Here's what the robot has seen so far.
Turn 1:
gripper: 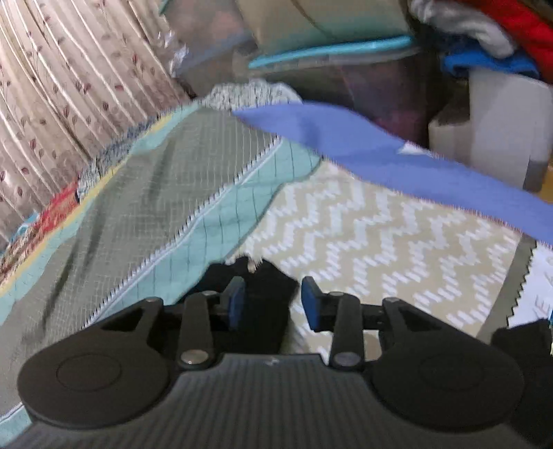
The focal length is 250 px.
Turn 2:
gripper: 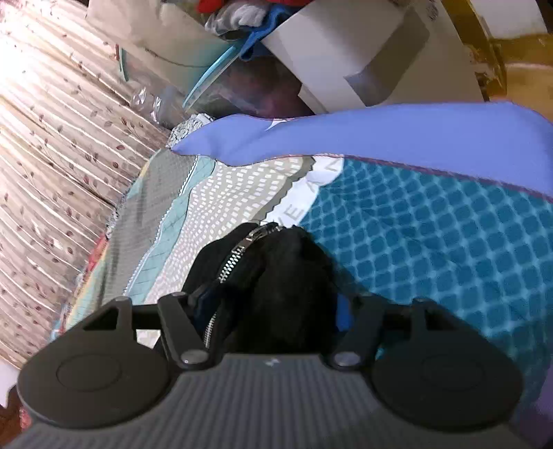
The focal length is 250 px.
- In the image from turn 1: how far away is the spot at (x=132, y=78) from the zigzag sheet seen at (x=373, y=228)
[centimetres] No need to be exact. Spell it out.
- one hundred eight centimetres
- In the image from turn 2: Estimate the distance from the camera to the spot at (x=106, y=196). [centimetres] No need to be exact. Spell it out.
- one hundred thirteen centimetres
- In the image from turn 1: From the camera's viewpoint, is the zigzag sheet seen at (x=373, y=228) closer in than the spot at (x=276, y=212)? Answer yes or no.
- yes
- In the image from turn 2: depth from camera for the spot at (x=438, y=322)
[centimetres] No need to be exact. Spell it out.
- seven centimetres
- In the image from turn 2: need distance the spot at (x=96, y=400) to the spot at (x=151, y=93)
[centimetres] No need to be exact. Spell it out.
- one hundred twenty-seven centimetres
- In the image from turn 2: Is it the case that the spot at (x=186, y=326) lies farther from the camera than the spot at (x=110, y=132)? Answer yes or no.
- no
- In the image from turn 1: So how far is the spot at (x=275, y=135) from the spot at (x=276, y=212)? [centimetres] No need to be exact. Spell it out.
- thirteen centimetres
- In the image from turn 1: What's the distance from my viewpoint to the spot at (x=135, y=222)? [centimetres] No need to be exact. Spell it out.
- thirty-two centimetres
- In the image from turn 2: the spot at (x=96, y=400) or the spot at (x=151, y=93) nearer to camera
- the spot at (x=96, y=400)
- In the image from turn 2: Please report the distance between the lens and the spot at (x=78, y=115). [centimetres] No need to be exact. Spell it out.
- ninety-one centimetres
